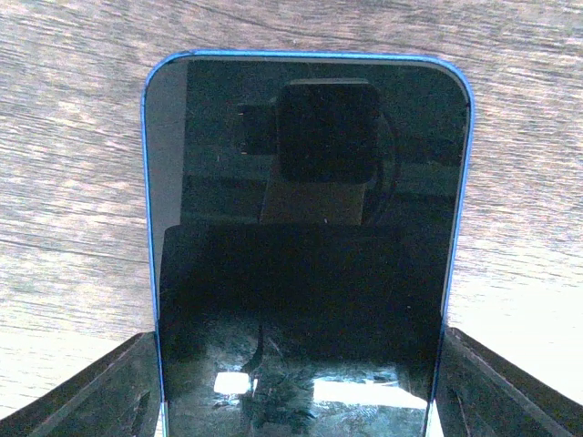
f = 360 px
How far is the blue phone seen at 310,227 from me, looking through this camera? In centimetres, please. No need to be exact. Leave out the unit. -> 8
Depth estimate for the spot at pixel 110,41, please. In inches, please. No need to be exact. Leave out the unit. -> 3
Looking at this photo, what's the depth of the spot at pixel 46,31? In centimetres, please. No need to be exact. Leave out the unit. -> 8
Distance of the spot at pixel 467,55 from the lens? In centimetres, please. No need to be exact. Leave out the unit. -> 8
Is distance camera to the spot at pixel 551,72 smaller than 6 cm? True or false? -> False.
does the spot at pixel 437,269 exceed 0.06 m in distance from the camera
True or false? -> True.
